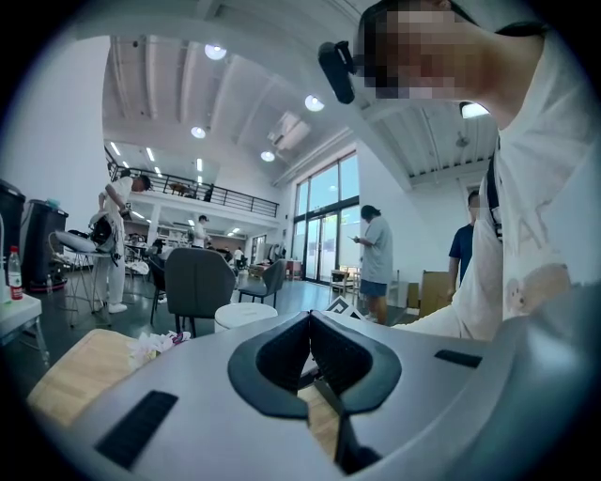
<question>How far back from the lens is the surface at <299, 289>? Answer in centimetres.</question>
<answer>About 394.2 centimetres.</answer>
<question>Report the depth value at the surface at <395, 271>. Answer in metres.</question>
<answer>The camera is 2.557 metres from the surface at <395, 271>.</answer>
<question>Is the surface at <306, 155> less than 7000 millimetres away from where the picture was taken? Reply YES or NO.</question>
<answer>YES</answer>
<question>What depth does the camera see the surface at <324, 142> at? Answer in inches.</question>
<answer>Its depth is about 169.8 inches.</answer>
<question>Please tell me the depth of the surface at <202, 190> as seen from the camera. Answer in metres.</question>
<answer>Roughly 4.884 metres.</answer>
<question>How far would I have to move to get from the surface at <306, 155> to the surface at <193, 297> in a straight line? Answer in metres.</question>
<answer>~5.693 metres</answer>
